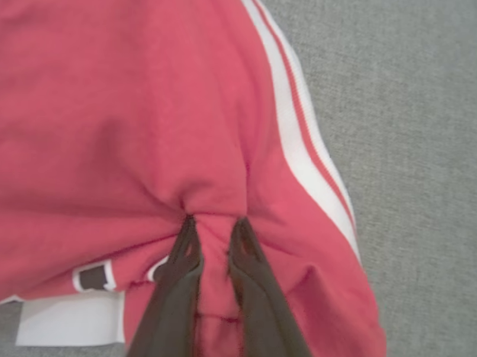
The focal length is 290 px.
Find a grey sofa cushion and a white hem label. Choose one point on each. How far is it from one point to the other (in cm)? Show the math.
Grey sofa cushion: at (458, 204), depth ≈ 12.3 cm
White hem label: at (68, 323), depth ≈ 9.8 cm
Offset in the image plane ≈ 16.1 cm
Depth offset = 12.3 - 9.8 = 2.5 cm
Distance = √(offset in the image plane² + depth offset²) = √(16.1² + 2.5²) = 16.3 cm
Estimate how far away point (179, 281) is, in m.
0.072
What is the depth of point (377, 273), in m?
0.114
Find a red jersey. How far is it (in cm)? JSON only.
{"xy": [74, 116], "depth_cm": 9.7}
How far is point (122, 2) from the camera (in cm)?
9.8
